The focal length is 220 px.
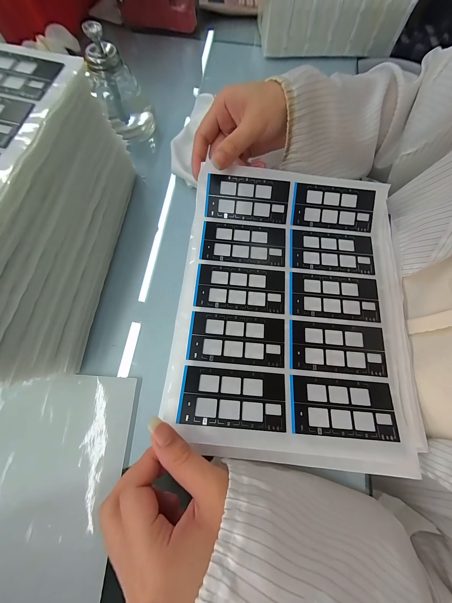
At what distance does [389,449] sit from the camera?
17.6 cm

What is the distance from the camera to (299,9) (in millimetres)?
315

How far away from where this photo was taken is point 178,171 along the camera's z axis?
288mm

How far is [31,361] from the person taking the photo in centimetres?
18.2

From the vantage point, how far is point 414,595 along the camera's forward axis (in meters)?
0.14

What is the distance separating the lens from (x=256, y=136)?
0.22 metres

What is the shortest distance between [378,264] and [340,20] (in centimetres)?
39.6

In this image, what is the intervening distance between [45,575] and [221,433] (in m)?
0.20

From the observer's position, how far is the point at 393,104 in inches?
10.36

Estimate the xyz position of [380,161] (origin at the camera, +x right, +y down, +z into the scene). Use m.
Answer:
(0.213, -0.193, 0.297)

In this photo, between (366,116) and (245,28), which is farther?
(245,28)

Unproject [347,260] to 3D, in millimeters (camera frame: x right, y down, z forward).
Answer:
(131, -44, 233)

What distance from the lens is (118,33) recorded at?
1.282 feet

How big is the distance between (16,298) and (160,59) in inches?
19.65

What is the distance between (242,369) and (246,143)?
22.3 centimetres

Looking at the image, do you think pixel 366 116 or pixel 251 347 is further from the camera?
pixel 366 116

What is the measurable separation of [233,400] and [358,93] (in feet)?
1.12

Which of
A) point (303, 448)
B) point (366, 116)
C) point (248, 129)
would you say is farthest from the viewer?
point (366, 116)

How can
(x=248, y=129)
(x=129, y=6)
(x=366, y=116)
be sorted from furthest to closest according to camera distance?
(x=129, y=6)
(x=366, y=116)
(x=248, y=129)

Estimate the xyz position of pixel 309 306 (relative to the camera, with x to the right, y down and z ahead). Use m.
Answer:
(0.083, 0.005, 0.215)

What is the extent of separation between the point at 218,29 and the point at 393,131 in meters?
0.37

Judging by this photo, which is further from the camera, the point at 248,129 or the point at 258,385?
the point at 248,129

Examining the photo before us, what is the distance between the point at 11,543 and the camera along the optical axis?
191 mm
